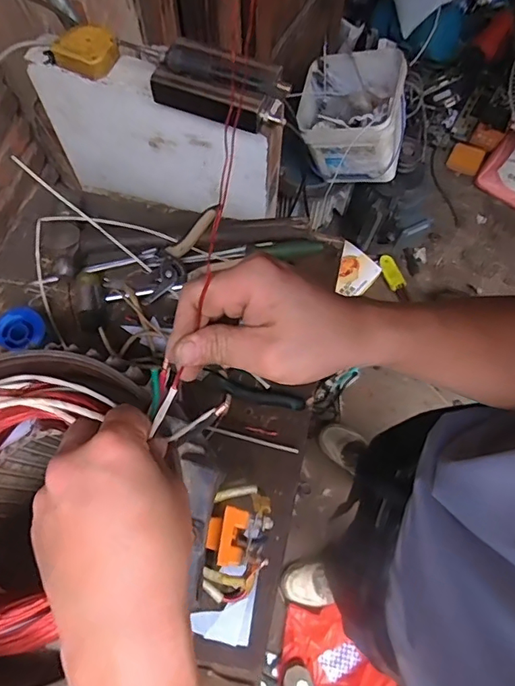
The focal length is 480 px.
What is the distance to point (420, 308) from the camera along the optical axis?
312 millimetres

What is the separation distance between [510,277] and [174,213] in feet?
3.97

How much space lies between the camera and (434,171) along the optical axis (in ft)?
5.24

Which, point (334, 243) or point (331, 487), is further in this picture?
point (331, 487)

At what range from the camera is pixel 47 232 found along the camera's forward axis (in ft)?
2.14

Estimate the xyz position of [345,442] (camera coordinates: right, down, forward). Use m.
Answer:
(0.246, 0.278, 1.350)

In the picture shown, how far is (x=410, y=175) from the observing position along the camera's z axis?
1224 mm

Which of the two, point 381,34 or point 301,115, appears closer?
point 301,115

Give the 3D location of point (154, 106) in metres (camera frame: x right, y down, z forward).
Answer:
(-0.138, -0.315, 0.643)

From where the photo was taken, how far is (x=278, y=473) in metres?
0.58

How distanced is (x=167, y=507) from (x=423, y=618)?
0.23m

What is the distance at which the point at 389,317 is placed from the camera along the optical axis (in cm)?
29.7

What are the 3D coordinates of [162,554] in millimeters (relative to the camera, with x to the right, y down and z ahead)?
(-44, 99, 226)

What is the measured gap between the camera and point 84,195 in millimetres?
719

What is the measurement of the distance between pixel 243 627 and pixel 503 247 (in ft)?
4.54

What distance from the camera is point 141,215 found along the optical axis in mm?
705

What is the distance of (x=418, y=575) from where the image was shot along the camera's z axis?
37.7 centimetres

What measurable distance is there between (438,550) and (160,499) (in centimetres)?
24.2

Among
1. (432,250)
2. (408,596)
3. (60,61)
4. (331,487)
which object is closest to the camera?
(408,596)

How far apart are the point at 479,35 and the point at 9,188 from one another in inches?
59.53

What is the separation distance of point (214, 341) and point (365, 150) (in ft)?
3.10

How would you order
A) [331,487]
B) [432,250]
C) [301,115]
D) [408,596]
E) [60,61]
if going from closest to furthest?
[408,596], [60,61], [301,115], [331,487], [432,250]
